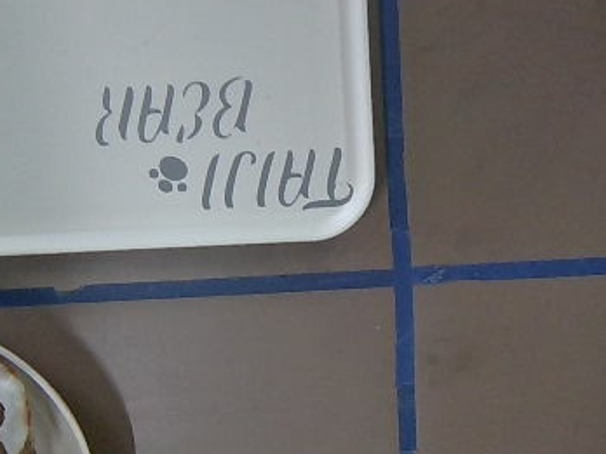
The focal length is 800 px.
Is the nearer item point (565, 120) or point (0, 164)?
point (565, 120)

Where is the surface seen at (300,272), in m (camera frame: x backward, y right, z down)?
(-0.437, -0.001, 0.025)

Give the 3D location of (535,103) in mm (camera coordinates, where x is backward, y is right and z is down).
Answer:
(-413, 120, -64)

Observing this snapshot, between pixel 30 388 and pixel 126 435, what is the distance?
0.058 meters

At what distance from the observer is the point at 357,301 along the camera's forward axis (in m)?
0.436

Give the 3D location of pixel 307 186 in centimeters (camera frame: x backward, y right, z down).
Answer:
(-42.9, 0.3, -2.1)

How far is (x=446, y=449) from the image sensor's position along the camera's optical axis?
44.2 cm

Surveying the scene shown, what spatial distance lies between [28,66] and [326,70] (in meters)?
0.153

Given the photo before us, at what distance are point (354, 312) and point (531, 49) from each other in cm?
16.6

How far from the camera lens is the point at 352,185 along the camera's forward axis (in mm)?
425

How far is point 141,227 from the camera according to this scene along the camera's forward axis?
44.0 centimetres

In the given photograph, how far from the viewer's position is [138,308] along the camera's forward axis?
45.0cm

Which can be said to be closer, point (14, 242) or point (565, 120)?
point (565, 120)

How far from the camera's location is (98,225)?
1.456 feet

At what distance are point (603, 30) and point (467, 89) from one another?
0.245ft

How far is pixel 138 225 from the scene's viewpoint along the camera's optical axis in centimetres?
44.1

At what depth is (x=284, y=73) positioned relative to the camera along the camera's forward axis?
423mm

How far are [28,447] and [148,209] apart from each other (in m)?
0.148

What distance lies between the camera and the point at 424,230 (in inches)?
16.83

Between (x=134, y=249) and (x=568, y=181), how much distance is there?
0.235m
